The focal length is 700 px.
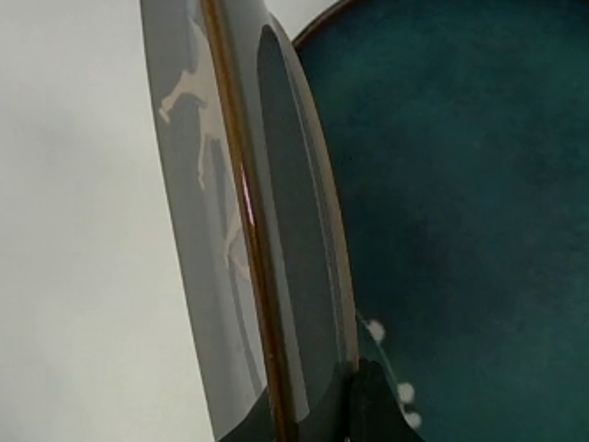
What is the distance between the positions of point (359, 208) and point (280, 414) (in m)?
0.201

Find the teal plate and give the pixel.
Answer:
(531, 212)

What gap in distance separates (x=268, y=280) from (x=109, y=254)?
353 mm

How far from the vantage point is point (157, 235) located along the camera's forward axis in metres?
0.411

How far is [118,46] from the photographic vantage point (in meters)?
0.436

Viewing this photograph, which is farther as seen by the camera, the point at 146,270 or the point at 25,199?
the point at 25,199

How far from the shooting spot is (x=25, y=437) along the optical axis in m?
0.493

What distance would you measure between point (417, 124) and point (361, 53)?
0.128 feet

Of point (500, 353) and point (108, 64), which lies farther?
point (108, 64)

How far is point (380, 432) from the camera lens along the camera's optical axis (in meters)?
0.100

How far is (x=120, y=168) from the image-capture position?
0.432 meters

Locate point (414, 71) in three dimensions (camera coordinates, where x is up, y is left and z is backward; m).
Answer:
(0.059, -0.048, -0.279)

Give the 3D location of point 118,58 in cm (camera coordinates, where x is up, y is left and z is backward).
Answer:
(9.6, 10.4, -43.6)

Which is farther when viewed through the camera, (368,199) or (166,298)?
(166,298)

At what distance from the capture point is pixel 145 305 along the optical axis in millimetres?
416

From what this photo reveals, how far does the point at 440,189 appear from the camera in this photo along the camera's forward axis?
27.2 centimetres

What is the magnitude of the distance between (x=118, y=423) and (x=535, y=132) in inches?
12.17

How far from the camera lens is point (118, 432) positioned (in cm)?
42.9
